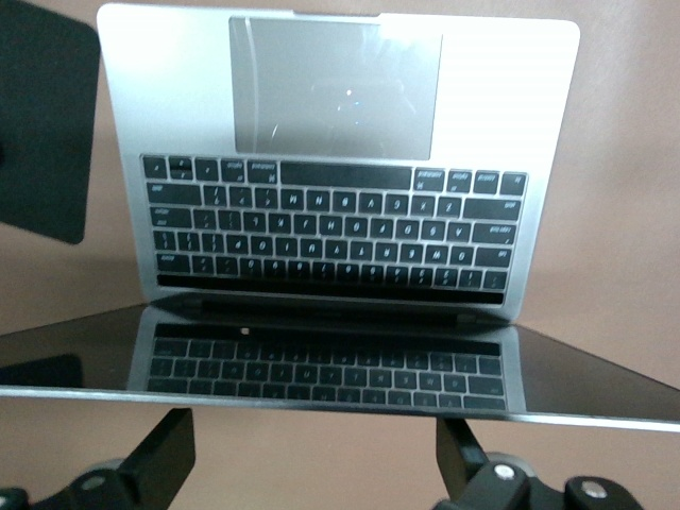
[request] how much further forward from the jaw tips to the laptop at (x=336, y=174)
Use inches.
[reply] 5.4 in forward.
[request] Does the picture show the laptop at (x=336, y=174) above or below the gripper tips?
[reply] In the picture, the laptop at (x=336, y=174) is above the gripper tips.
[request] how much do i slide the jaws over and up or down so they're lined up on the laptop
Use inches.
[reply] 0.2 in to the right and 4.4 in up, then it's aligned.
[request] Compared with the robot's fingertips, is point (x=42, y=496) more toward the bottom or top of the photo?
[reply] Point (x=42, y=496) is nearer the bottom of the photo than the robot's fingertips.
